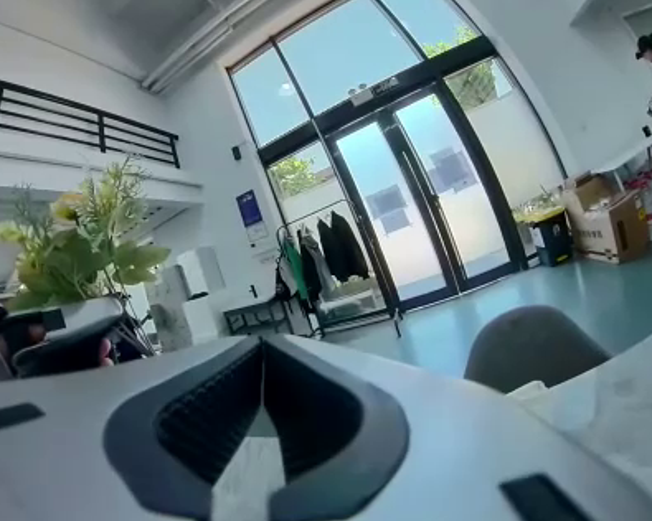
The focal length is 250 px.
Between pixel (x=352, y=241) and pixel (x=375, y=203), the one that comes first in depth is pixel (x=352, y=241).
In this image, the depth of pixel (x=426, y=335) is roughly 2.56 meters.
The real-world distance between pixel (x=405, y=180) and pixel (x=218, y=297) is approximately 2.91 meters.
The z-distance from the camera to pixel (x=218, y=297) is 3.23 meters.
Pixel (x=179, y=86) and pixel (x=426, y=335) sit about 5.26 meters from each other.
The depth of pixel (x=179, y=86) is 3.24 meters.
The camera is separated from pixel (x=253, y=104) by 3.35 meters.
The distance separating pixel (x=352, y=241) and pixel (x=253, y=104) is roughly 2.70 meters.
